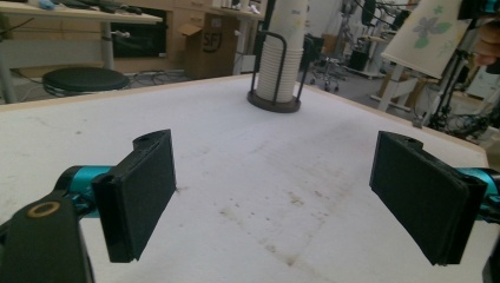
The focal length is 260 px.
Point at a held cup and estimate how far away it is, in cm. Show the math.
Position in the image: (427, 35)
Edges: (406, 20), (456, 48)
Size in pixels = sqrt((456 - 406)**2 + (48 - 20)**2) = 57 px
Actual size ~ 6.0 cm
Distance = focal length * actual size / size in pixels = 260 * 6.0 / 57 = 27.4 cm
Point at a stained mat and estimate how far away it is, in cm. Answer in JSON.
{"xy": [248, 177], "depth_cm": 28.0}
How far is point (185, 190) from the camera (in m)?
0.244
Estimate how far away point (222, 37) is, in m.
2.644
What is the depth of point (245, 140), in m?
0.353
